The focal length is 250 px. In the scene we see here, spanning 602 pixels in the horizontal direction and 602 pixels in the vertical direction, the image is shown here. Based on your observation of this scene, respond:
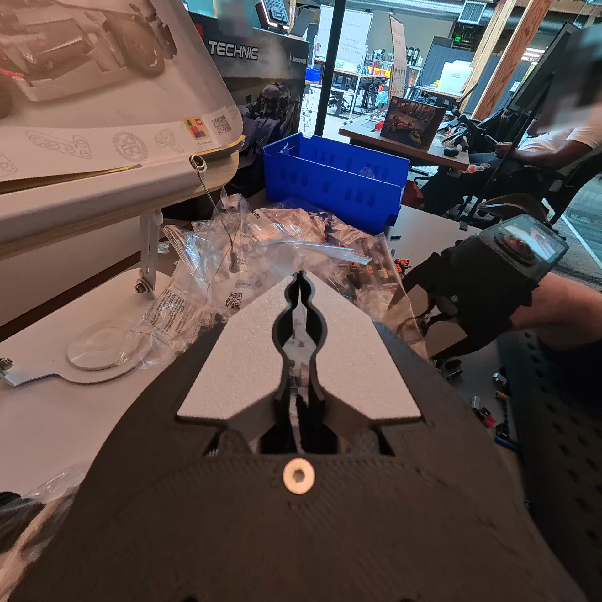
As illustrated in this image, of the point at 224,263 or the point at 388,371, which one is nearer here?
the point at 388,371

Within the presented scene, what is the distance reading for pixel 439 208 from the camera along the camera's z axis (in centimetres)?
200.8

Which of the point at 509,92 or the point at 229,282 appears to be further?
the point at 509,92

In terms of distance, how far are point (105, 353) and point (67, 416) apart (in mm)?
58

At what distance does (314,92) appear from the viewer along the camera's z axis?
447.1 cm

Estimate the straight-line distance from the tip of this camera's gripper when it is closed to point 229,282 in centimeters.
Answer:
15.7

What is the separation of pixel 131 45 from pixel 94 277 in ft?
0.864

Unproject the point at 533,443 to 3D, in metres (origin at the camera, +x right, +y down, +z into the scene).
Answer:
(0.220, 0.135, 0.240)

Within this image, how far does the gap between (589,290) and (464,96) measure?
6752 millimetres

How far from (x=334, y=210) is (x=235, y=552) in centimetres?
54.3

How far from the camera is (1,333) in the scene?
25.8 cm

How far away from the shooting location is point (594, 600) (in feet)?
0.538

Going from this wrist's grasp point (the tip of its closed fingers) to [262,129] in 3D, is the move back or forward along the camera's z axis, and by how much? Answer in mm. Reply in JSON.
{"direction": "forward", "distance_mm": 359}

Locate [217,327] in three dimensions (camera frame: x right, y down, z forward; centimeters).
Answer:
(-3.1, 1.0, 9.4)

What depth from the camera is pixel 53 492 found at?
17.1 cm

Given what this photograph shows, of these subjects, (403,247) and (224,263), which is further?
(403,247)

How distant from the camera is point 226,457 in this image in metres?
0.052

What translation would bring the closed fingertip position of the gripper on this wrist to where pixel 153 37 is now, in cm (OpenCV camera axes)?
(-10.8, -17.7, 3.3)

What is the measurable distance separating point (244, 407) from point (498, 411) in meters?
0.327

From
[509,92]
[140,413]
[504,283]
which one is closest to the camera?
[140,413]

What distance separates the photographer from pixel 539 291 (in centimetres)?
23.0

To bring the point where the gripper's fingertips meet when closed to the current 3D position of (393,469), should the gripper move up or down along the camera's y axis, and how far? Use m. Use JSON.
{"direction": "down", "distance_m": 0.049}

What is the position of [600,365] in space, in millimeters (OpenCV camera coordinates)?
(308, 66, 260)

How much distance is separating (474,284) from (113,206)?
0.749 feet

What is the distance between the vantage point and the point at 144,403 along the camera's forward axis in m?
0.067

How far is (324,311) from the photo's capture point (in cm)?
10.1

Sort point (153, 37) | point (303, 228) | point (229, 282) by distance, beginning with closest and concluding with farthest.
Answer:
point (153, 37) → point (229, 282) → point (303, 228)
